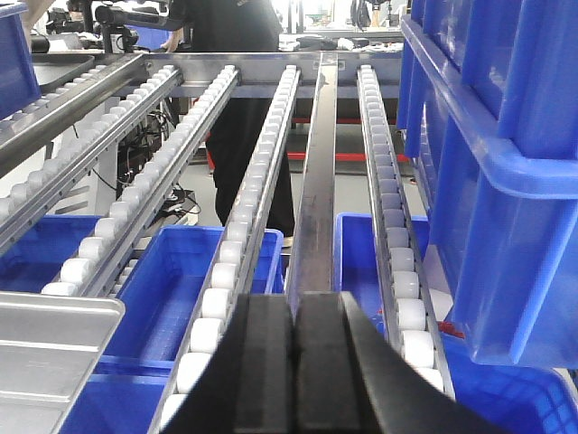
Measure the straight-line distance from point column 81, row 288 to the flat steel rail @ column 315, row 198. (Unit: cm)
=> Around 25.9 cm.
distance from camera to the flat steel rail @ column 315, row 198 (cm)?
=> Around 51.5 cm.
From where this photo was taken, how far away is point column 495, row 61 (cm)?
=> Around 30.0 cm.
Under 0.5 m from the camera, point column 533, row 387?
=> No.
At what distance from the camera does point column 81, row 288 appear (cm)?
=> Around 42.9 cm.
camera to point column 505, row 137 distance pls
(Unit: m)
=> Around 0.258 m.
